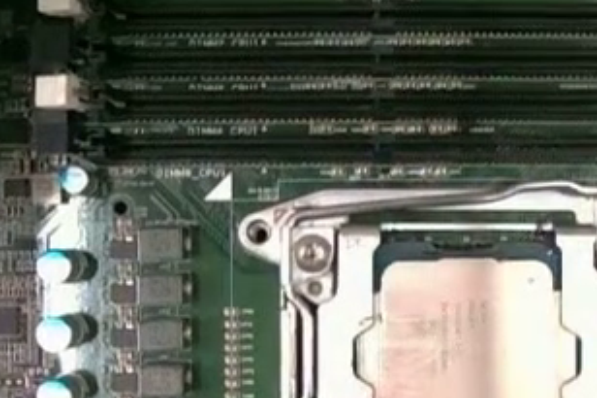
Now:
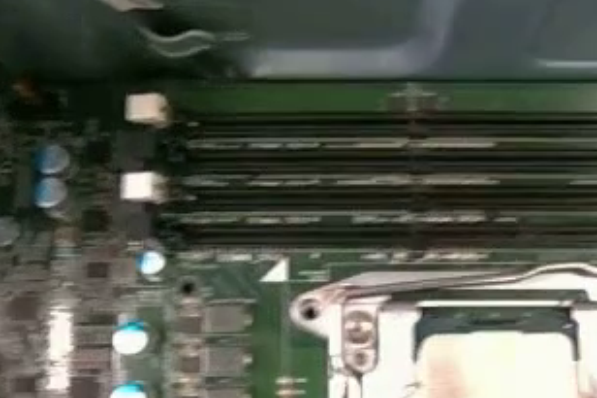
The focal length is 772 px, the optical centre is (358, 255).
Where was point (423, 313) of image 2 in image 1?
[385, 237]
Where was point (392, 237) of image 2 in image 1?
[352, 150]
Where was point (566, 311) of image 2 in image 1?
[548, 235]
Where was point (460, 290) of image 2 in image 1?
[428, 211]
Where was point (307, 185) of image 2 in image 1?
[254, 89]
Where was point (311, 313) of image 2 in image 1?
[260, 237]
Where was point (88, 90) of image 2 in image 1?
out of view
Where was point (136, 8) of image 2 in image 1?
out of view
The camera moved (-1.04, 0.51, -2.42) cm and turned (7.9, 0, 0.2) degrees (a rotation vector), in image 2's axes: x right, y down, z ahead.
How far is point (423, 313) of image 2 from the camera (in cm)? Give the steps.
Match in image 1: (385, 237)
Lens distortion: small
Without the rotation = (385, 237) rotated by (-7.9, 0, -0.2) degrees = (385, 344)
Disparity in x = 385 - 423 = -38 px
Pixels from centre = 385 - 358 = 27 px
Depth = (focal length × move right - pixels from centre × move ahead) / disparity = (772 × (-1.04) - 27 × (-2.42)) / (-38) = (-802.88 - (-65.34)) / (-38) = -737.54 / (-38) = 19.4 cm
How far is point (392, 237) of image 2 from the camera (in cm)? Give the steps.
Match in image 1: (352, 150)
Lens distortion: small
Without the rotation = (352, 150) rotated by (-7.9, 0, -0.2) degrees = (352, 257)
Disparity in x = 352 - 392 = -40 px
Pixels from centre = 352 - 358 = -6 px
Depth = (focal length × move right - pixels from centre × move ahead) / disparity = (772 × (-1.04) - (-6) × (-2.42)) / (-40) = (-802.88 - 14.52) / (-40) = -817.4 / (-40) = 20.4 cm
